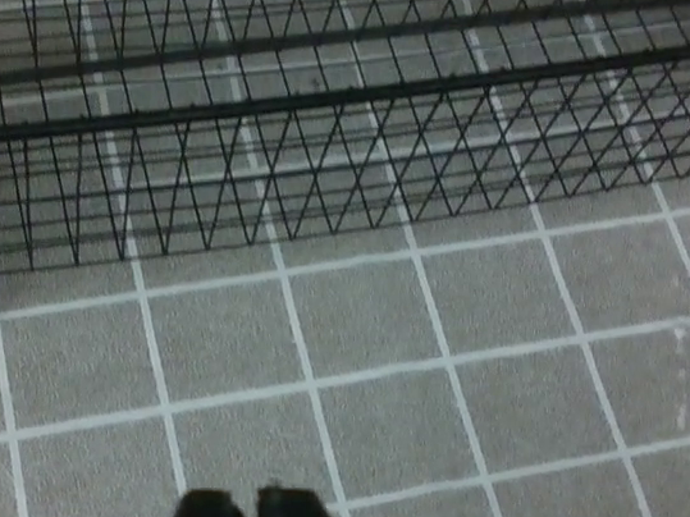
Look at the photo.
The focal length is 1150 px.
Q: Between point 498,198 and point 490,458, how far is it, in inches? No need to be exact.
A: 4 inches
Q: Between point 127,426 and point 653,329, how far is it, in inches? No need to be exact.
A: 7 inches
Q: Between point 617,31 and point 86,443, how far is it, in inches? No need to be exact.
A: 10 inches
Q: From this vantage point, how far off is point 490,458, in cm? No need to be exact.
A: Estimated at 37 centimetres.
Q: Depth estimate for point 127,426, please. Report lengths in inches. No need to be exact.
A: Somewhere near 14 inches.
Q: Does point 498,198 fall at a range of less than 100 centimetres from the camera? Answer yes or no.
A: Yes.
